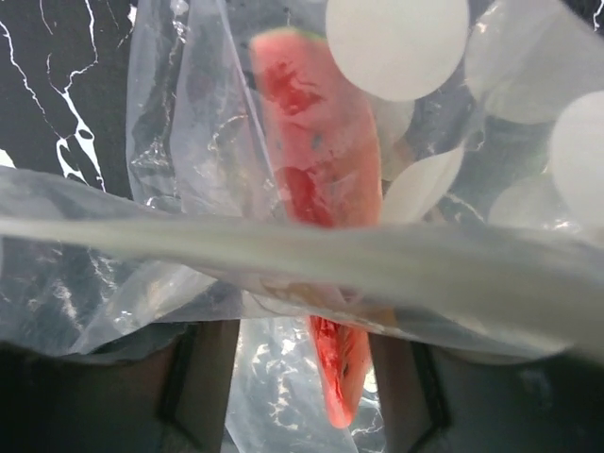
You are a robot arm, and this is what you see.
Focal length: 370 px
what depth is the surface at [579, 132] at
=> 141 mm.
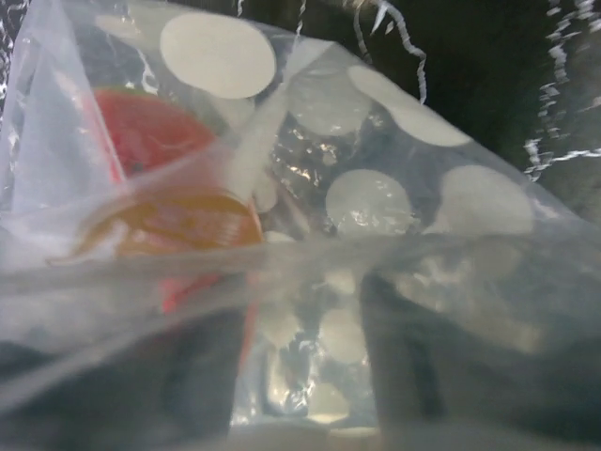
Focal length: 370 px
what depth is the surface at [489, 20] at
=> 110 mm.
